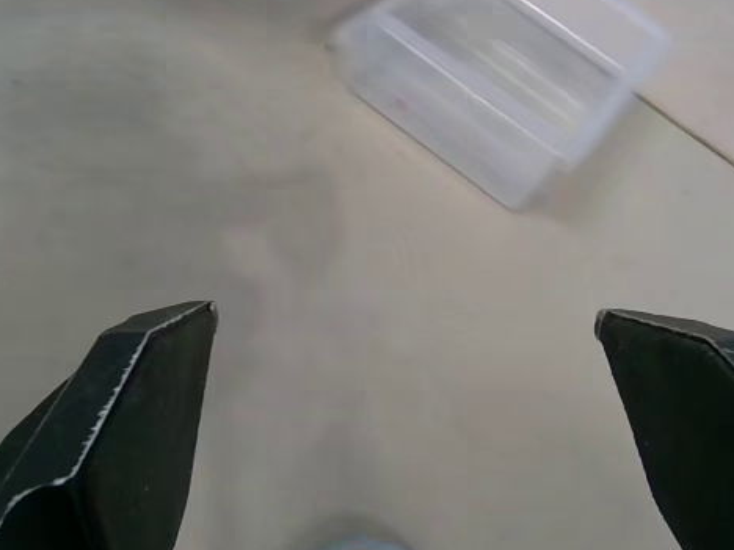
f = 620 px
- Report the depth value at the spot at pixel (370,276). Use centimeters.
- 23 cm
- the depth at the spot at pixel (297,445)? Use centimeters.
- 19 cm
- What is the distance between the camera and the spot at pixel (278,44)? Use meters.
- 0.27 m
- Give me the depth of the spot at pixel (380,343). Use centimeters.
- 21 cm
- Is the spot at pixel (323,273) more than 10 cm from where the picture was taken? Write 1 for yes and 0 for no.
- 1
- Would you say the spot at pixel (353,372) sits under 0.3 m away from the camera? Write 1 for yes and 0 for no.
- 1
